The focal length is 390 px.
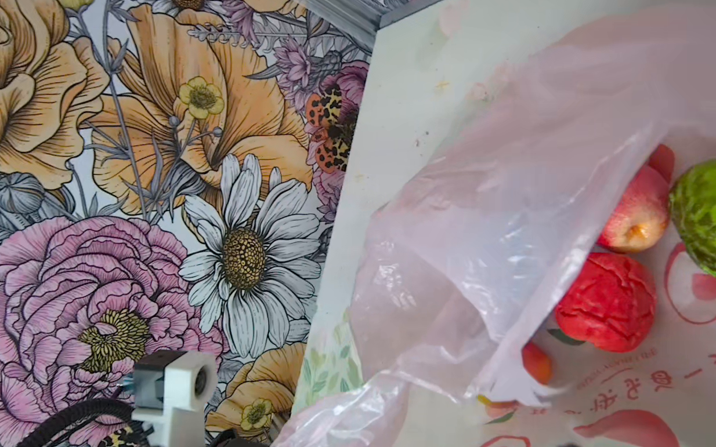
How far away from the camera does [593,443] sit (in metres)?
0.240

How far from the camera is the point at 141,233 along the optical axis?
599mm

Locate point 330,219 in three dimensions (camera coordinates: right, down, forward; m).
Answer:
(-0.056, -0.004, 0.779)

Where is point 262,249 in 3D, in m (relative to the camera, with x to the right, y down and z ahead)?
(-0.174, 0.047, 0.708)

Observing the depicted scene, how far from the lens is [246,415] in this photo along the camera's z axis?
725 millimetres

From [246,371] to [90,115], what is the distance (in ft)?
1.515

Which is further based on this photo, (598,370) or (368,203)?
(368,203)

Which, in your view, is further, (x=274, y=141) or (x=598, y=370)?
(x=274, y=141)

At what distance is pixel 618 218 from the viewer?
28.2 centimetres

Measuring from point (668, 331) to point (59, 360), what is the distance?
0.727 meters

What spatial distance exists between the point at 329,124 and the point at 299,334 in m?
0.389

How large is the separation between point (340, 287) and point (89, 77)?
17.98 inches

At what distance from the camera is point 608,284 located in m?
0.272

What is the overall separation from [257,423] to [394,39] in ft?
2.297

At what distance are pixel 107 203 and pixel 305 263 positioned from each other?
33.7cm

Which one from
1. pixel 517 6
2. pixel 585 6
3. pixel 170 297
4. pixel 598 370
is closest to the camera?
pixel 598 370

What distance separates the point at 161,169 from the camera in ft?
1.988

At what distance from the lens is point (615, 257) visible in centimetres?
28.1

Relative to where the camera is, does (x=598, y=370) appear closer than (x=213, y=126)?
Yes

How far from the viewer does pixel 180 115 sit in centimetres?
61.3

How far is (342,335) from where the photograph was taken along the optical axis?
61.8 cm

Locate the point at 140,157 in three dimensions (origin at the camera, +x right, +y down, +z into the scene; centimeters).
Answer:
(-32.4, -9.0, 58.9)

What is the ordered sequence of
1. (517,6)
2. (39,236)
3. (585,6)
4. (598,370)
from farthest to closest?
(39,236)
(517,6)
(585,6)
(598,370)
